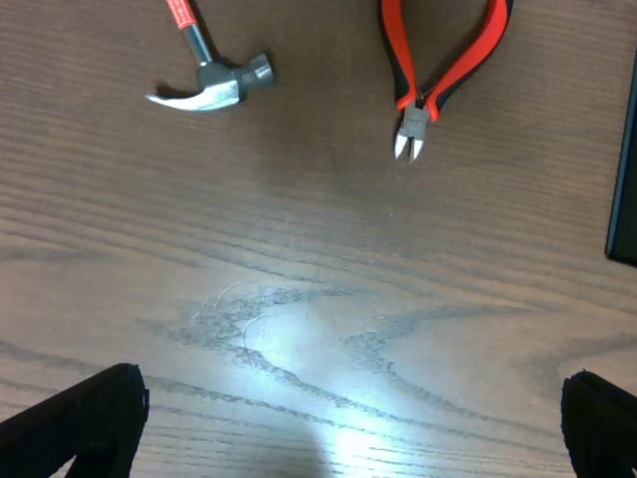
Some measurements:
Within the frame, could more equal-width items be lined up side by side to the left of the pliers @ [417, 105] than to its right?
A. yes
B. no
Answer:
A
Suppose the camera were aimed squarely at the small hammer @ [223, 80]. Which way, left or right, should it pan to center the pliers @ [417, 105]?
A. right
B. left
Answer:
A
